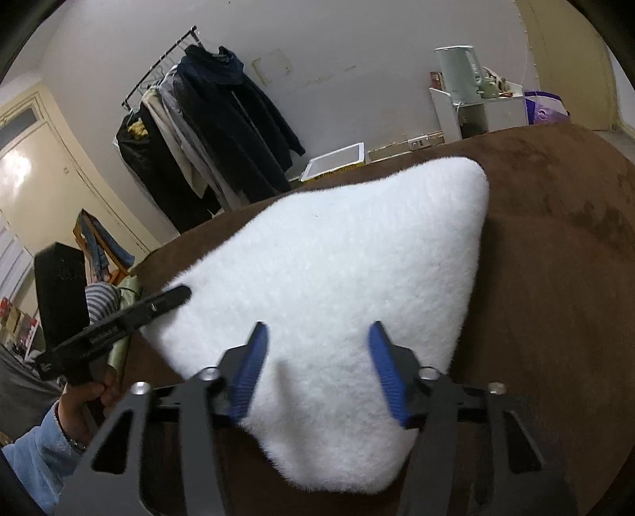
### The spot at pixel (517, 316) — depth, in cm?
about 16.4 cm

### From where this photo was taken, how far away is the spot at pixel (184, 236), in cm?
about 64.1 cm

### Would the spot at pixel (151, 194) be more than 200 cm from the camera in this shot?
no

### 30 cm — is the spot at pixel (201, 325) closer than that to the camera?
yes

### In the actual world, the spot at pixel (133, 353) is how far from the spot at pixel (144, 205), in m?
about 1.451 m

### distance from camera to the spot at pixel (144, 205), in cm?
about 141.5 cm

